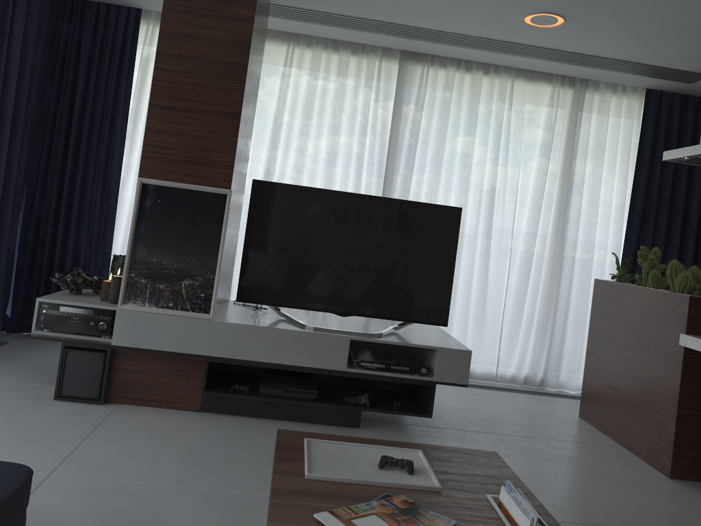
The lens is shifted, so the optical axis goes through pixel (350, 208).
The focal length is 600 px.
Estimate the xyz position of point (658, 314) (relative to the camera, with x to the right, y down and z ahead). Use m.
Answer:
(1.76, 0.60, 3.45)

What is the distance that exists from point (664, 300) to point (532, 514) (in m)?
2.28

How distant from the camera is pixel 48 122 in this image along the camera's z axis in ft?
14.9

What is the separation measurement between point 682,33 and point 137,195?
340cm

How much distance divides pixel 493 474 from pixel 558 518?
2.57 ft

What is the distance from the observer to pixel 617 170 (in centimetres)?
506

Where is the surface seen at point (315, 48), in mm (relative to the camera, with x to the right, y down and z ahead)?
(-282, -1284, 4832)

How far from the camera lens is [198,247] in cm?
324

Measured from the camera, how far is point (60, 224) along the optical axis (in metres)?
4.52

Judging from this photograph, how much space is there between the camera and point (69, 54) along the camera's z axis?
4600 millimetres

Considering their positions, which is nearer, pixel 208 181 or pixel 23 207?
pixel 208 181

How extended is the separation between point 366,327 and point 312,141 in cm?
180

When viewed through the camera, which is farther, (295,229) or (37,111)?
(37,111)

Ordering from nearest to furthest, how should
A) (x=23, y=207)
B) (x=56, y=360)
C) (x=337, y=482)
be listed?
1. (x=337, y=482)
2. (x=56, y=360)
3. (x=23, y=207)

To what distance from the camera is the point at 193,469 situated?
2.52m

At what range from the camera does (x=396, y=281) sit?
3.50 metres

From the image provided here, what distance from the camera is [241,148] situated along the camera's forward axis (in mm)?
3530

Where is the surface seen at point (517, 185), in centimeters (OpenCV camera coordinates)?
(137, -19, 494)

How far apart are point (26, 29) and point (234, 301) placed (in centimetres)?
241

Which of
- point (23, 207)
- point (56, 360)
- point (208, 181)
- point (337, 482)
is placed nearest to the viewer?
point (337, 482)

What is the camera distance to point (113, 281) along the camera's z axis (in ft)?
10.8

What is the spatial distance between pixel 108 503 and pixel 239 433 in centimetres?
91

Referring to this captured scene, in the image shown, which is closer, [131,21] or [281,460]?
[281,460]
